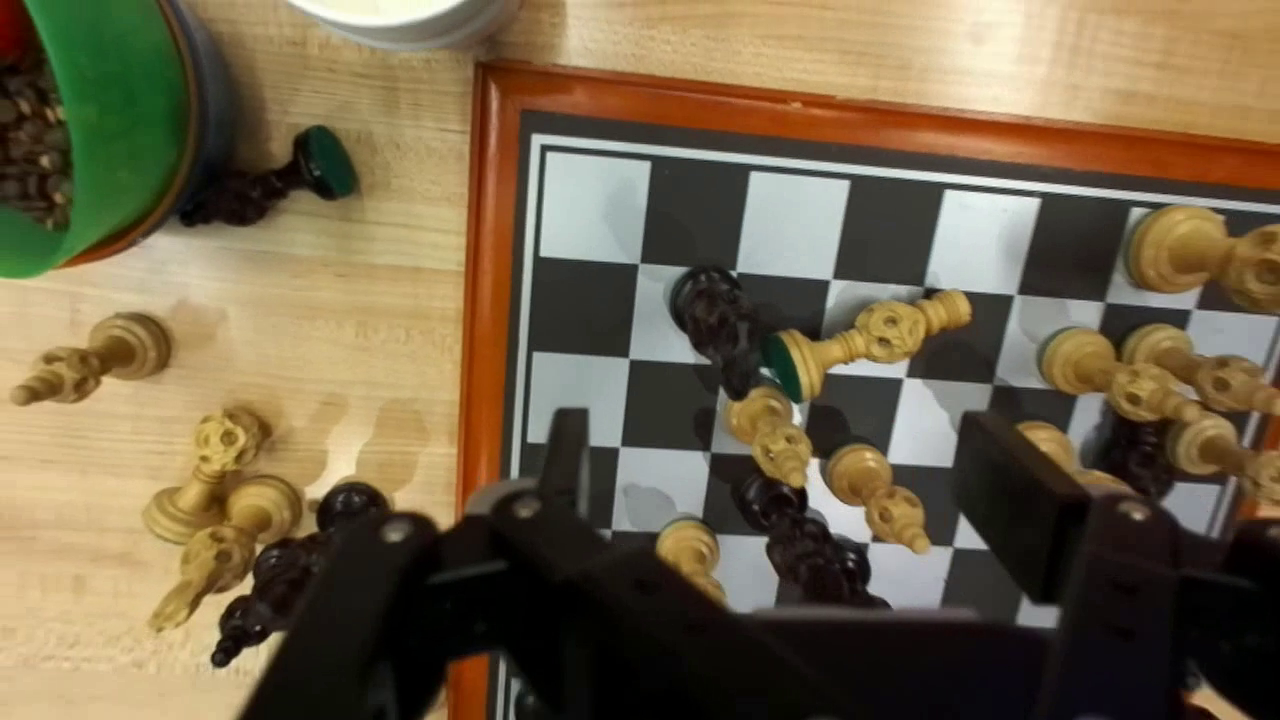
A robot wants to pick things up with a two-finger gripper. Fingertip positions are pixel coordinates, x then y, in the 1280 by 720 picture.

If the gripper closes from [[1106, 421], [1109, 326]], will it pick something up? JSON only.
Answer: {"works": true}

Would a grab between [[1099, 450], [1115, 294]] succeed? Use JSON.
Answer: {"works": true}

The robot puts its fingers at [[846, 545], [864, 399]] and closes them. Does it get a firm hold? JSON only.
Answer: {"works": false, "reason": "blocked"}

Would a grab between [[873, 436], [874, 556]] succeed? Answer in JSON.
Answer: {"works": true}

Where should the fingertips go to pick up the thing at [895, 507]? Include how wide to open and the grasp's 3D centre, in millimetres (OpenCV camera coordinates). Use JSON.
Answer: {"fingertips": [[879, 427], [882, 562]], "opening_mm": 60, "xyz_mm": [96, 55, 295]}

